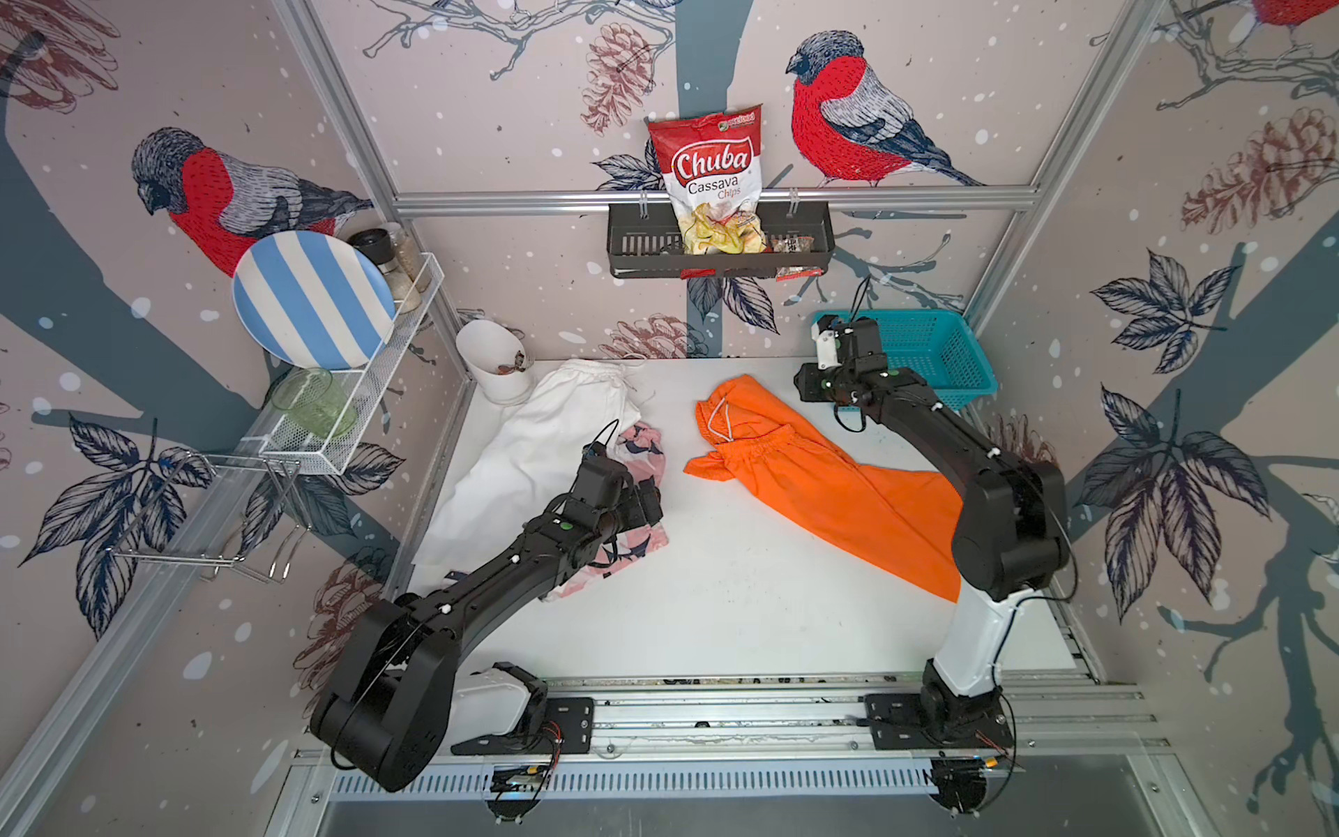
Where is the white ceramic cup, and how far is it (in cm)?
(497, 359), 113.2 cm
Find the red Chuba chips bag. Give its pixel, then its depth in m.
(710, 164), 0.810 m
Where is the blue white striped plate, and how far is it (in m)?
(312, 299), 0.732 m
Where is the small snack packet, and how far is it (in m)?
(782, 243), 0.924 m
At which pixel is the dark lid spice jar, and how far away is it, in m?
(379, 244), 0.804 m
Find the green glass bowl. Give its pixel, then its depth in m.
(310, 396), 0.704 m
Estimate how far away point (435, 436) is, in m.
1.160
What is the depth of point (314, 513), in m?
0.786
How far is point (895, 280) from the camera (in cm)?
115.2
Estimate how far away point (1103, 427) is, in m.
0.825
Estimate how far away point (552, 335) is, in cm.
123.4
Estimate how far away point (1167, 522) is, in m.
0.727
